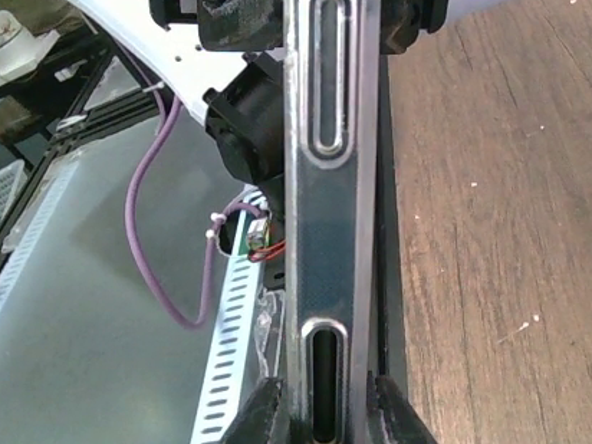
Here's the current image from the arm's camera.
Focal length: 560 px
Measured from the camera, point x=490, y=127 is 50.2 centimetres away.
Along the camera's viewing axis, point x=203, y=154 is 71.6 centimetres out.
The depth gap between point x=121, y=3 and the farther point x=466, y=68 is 14.7 centimetres.
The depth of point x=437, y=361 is 38.1 centimetres.
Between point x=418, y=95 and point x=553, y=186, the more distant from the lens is point x=418, y=95.
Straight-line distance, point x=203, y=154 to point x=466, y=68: 33.5 centimetres.
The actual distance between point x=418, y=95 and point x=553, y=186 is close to 20.3 centimetres.
